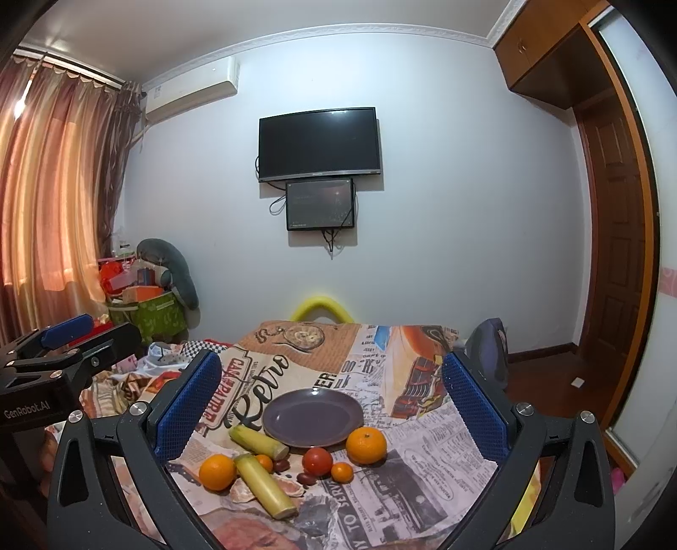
How far away from the viewer does the empty purple plate at (312,418) sit? [mm] Answer in JSON. -> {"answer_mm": 462}
distance from the red tomato at (317,461) to the empty purple plate at (312,418)? [mm] Answer in JSON. -> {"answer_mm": 144}
How far does the red tomato at (317,461) lie from the point of view of this shot? [mm] Answer in JSON. -> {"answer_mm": 319}
Does the camera see point (516,229) from a shorter distance than the tangerine at (366,444)? Answer in JSON. -> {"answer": false}
Quick sanity check: point (458,240) more than 2000mm out from the camera? Answer in JSON. -> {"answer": false}
